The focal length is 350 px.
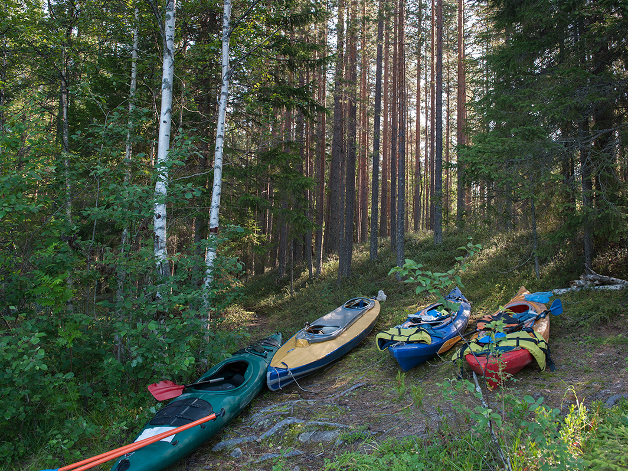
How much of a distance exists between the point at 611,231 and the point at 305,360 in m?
6.35

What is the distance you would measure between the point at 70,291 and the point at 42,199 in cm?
116

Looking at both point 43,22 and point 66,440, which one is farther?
point 43,22

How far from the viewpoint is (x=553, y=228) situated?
928 cm

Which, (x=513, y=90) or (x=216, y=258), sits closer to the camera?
(x=216, y=258)

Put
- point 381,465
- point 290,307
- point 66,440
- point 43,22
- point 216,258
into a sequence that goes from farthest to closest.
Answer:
point 290,307 > point 43,22 > point 216,258 > point 66,440 > point 381,465

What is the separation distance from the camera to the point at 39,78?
7.87 meters

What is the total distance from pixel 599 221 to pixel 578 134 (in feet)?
6.82

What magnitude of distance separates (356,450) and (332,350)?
117 inches

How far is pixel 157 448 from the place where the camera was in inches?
154

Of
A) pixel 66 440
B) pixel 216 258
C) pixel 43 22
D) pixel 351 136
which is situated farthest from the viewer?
pixel 351 136

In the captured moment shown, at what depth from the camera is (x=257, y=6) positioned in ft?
26.6

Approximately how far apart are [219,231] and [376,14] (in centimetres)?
1235

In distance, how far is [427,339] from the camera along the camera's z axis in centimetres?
596

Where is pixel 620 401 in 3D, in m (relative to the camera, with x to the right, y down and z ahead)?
(3.31, 1.79, 3.64)

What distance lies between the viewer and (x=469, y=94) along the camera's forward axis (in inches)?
854

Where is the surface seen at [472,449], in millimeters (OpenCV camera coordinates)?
(1442, 1943, 3108)

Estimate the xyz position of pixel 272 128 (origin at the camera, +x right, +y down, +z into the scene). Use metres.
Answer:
(-1.50, -3.88, 12.76)

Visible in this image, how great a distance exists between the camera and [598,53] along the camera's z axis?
7020mm

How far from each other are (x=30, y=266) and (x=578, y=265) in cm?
1070

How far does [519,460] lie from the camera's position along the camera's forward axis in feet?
8.86

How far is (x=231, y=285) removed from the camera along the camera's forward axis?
568 cm

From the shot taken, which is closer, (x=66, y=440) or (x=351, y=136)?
(x=66, y=440)
